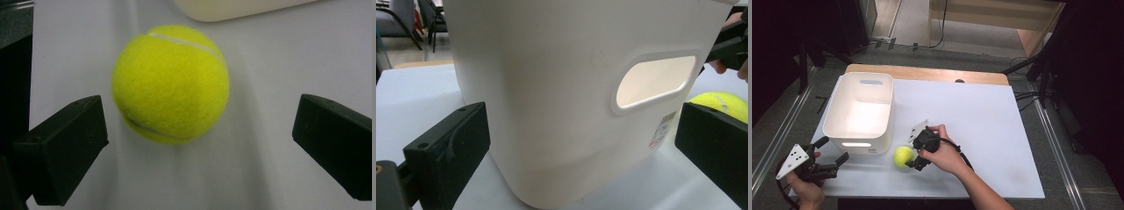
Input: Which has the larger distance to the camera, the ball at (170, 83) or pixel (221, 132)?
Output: pixel (221, 132)
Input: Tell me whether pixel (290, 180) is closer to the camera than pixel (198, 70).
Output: no
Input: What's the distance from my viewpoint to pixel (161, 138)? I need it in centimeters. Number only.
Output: 10.0
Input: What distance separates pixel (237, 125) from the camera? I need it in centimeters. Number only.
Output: 13.9
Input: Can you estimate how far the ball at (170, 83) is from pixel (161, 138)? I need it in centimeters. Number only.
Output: 3.3
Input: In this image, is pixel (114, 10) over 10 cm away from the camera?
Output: yes
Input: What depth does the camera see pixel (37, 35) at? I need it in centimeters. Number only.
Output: 17.3
